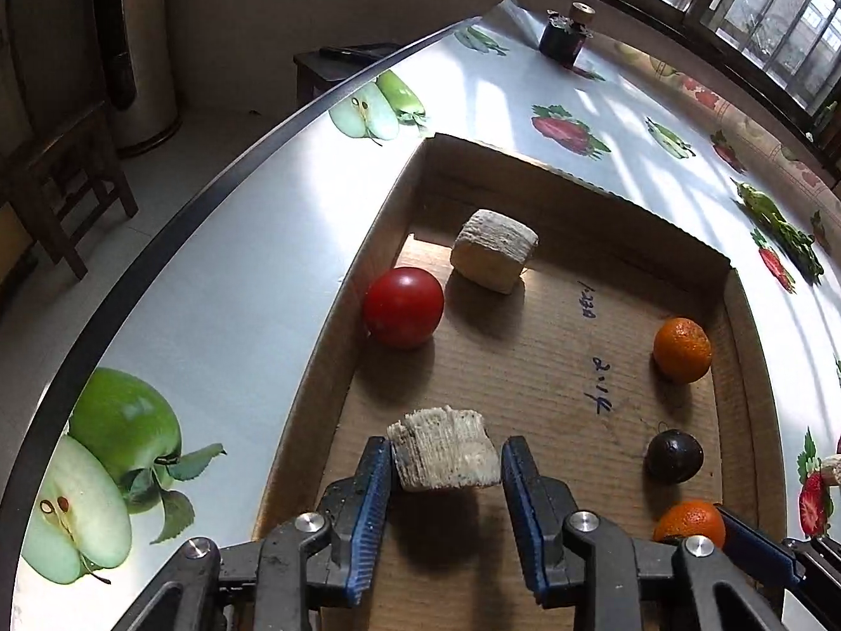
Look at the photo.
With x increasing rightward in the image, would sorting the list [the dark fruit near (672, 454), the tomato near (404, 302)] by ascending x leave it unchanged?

no

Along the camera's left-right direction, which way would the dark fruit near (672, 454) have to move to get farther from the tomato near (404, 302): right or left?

right

